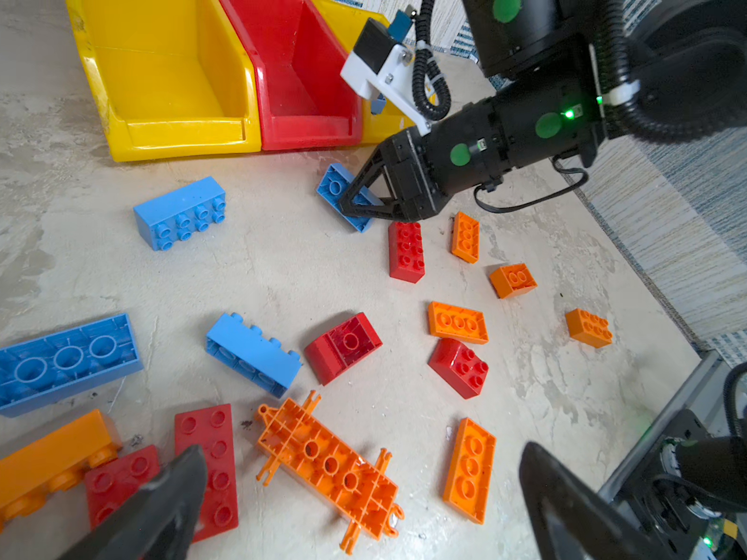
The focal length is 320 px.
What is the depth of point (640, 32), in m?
0.183
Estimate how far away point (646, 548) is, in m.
0.060
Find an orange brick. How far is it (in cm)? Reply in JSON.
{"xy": [5, 492], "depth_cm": 14.1}
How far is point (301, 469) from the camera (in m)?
0.203
